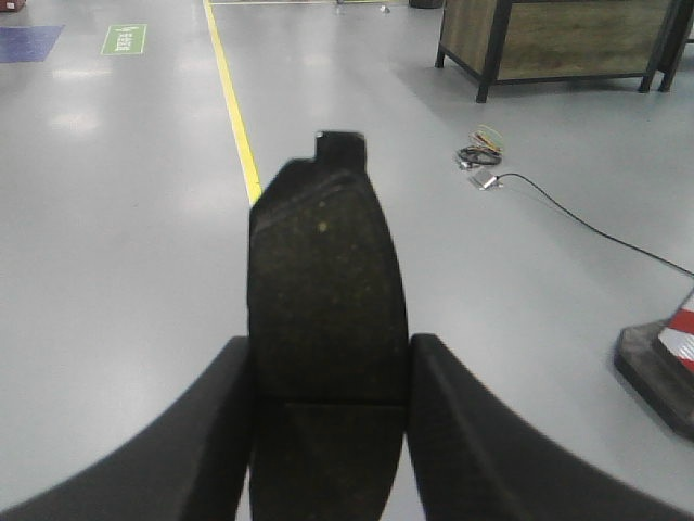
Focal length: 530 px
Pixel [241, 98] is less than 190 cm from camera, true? no
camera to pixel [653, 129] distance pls 278 cm
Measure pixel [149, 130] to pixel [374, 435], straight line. 262 cm
